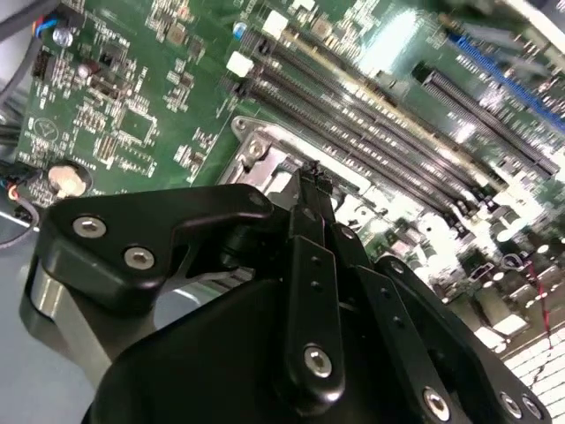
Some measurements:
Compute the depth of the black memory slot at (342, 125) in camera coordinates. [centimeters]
17.2
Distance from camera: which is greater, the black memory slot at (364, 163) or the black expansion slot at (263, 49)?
black memory slot
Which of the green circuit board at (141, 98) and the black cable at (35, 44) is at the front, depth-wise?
black cable
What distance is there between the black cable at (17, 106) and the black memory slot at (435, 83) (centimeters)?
21.6
